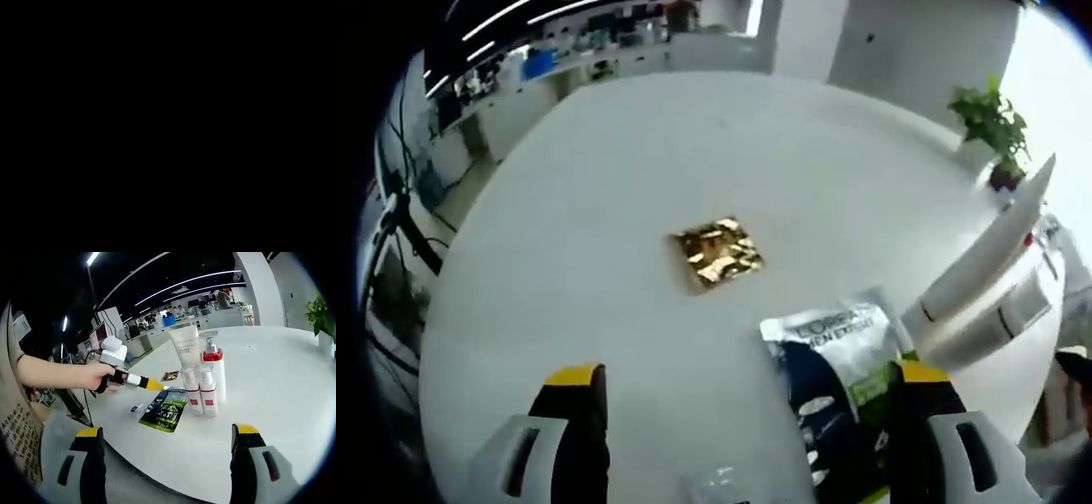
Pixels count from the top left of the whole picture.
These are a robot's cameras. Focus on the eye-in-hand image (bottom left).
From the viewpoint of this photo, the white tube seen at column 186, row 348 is 21.7 centimetres away.
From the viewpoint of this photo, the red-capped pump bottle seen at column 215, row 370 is 20.0 centimetres away.
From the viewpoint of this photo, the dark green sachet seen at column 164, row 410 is 29.5 centimetres away.
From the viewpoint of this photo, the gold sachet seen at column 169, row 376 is 45.2 centimetres away.
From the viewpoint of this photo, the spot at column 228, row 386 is 28.6 centimetres away.
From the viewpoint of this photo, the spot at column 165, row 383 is 41.9 centimetres away.
